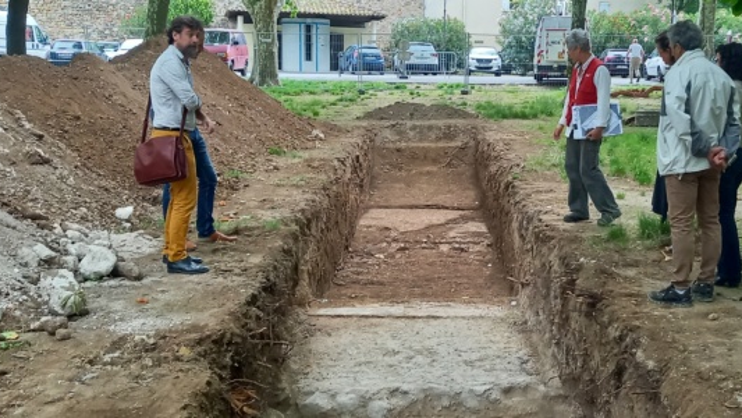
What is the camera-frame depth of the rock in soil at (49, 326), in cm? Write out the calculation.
Edges: (30, 324), (67, 326)
Actual size across the line of sight ≈ 21.5 cm
Apparent size = sqrt((67 - 30)^2 + (326 - 324)^2) = 37 px
Focal length ≈ 1010 px
Depth = focal length * actual size / apparent size = 1010 * 21.5 / 37 = 586.9 cm
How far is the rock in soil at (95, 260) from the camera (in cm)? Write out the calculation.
Edges: (78, 262), (116, 262)
Actual size across the line of sight ≈ 26.8 cm
Apparent size = 116 - 78 = 38 px
Depth = focal length * actual size / apparent size = 1010 * 26.8 / 38 = 712.3 cm
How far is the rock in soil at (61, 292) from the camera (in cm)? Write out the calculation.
Edges: (61, 269), (61, 316)
Actual size across the line of sight ≈ 29.5 cm
Apparent size = 316 - 269 = 47 px
Depth = focal length * actual size / apparent size = 1010 * 29.5 / 47 = 633.9 cm
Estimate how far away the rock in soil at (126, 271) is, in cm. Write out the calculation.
Edges: (114, 266), (144, 275)
Actual size across the line of sight ≈ 21.9 cm
Apparent size = sqrt((144 - 114)^2 + (275 - 266)^2) = 31 px
Depth = focal length * actual size / apparent size = 1010 * 21.9 / 31 = 713.5 cm
